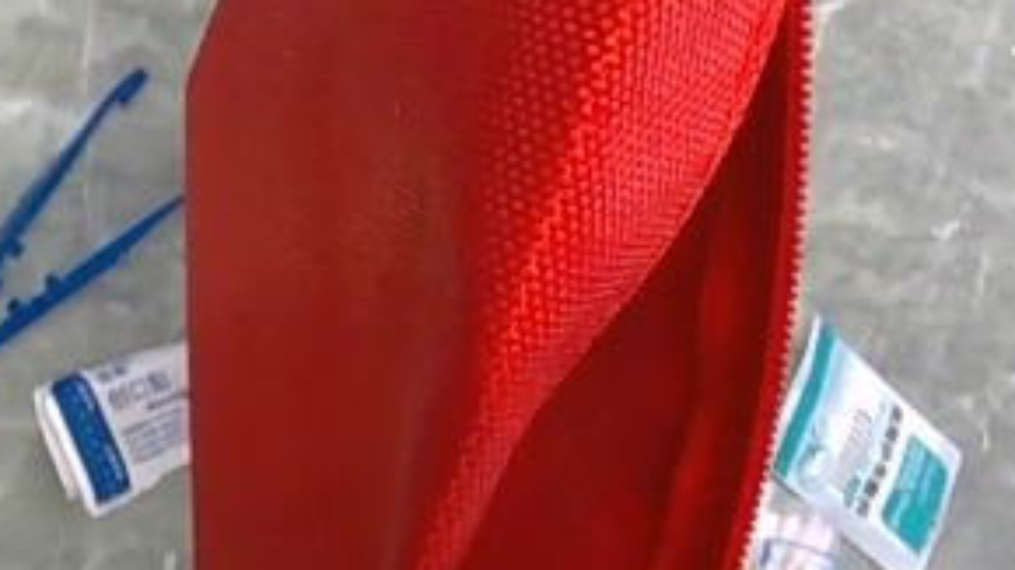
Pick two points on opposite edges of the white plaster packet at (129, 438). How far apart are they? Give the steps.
Actual size: about 3.0 cm
Edge pixels: (106, 366), (146, 492)
Size in pixels = sqrt((146 - 106)^2 + (492 - 366)^2) = 132 px
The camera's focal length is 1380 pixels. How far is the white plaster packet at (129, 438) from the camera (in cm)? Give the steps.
Distance = focal length * actual size / size in pixels = 1380 * 3.0 / 132 = 31.4 cm
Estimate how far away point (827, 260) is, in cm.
47.0
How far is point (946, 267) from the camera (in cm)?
51.2
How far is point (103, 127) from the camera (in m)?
0.315
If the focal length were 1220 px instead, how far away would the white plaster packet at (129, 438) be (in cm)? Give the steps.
Distance = focal length * actual size / size in pixels = 1220 * 3.0 / 132 = 27.7 cm
